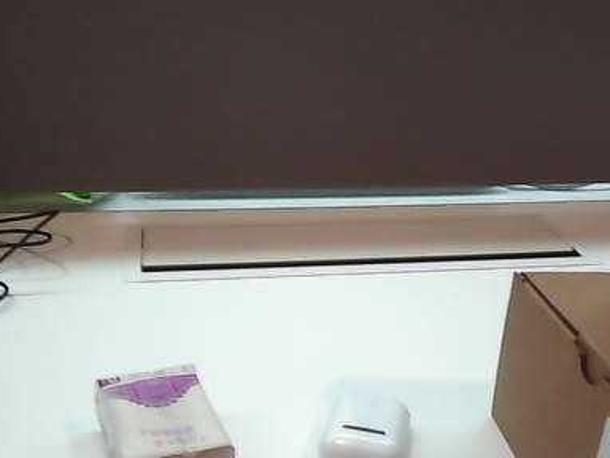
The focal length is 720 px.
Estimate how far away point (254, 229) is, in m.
0.636
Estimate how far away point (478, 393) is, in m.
0.425
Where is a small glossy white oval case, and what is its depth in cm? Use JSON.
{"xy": [366, 433], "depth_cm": 34.9}
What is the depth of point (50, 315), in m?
0.486
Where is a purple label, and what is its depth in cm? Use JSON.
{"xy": [162, 436], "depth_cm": 33.5}
